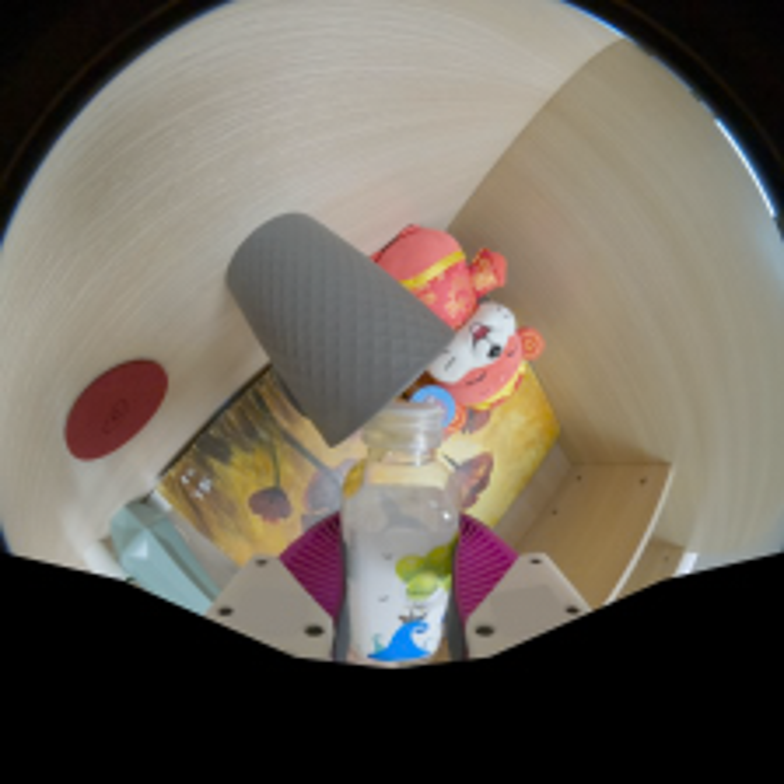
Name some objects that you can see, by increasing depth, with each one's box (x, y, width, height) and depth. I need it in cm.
- gray textured cup: [228, 214, 227, 234]; 11.8 cm
- red plush toy: [371, 224, 171, 186]; 28.9 cm
- yellow floral box: [158, 368, 402, 196]; 30.4 cm
- wooden shelf: [511, 466, 161, 143]; 37.4 cm

